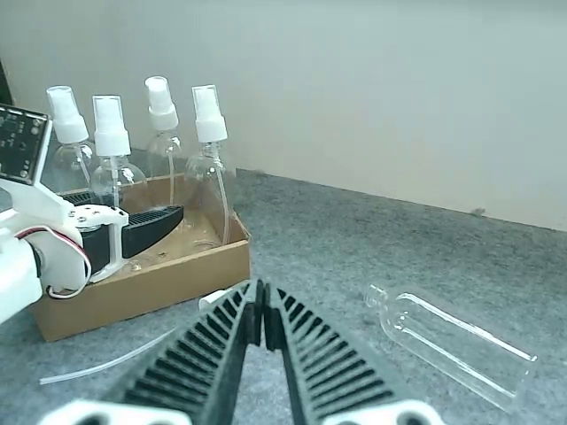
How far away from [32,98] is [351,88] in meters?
0.52

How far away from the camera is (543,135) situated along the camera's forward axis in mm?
380

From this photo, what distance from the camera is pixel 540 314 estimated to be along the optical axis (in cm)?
30.9

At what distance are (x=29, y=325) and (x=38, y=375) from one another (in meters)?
0.05

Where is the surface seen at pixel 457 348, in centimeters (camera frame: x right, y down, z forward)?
(11.4, 9.4, 27.8)

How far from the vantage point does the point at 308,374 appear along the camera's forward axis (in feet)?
0.29

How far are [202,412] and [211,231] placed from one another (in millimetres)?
326

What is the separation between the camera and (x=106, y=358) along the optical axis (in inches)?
10.44

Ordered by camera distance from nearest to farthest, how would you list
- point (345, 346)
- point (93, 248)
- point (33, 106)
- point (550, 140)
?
point (345, 346) < point (93, 248) < point (550, 140) < point (33, 106)

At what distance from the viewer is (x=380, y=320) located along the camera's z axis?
0.30 m

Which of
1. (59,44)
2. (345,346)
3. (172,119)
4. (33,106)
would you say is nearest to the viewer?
(345,346)

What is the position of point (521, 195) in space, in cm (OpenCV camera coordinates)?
(23.5, -1.8, 41.3)

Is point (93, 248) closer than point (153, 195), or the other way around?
point (93, 248)

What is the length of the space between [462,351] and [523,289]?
10.1 cm

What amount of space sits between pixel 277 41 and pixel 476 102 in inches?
8.51

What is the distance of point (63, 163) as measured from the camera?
0.33 meters

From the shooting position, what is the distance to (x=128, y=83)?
54.7 cm

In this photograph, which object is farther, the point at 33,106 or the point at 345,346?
the point at 33,106

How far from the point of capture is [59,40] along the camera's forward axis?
1.831 feet

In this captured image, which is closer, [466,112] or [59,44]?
[466,112]

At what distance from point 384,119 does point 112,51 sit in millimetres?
370

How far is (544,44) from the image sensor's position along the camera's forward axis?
0.35 metres

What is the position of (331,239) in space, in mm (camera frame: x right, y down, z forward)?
(38, 26, 393)
